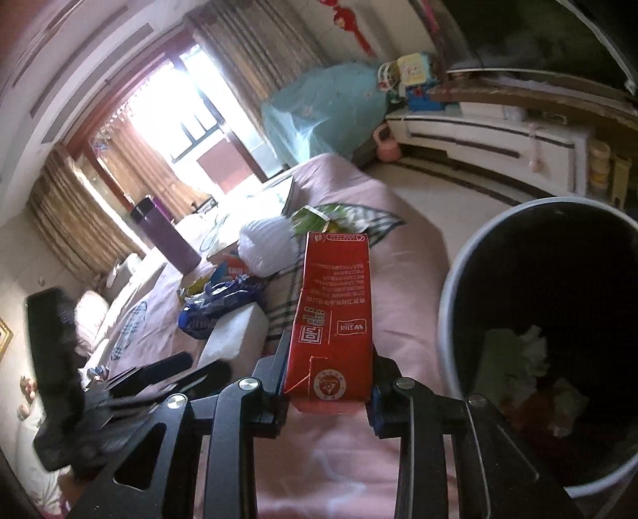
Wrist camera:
Point column 459, row 131 closer than the red carton near column 333, row 315?
=> No.
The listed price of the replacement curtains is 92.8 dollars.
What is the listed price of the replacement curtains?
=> 92.8 dollars
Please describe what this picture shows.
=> The picture shows a black gripper at a red box in a curtained room, with a cluttered, pink-covered surface behind it and an open trash bin to the right.
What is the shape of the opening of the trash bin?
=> The opening of the trash bin is round.
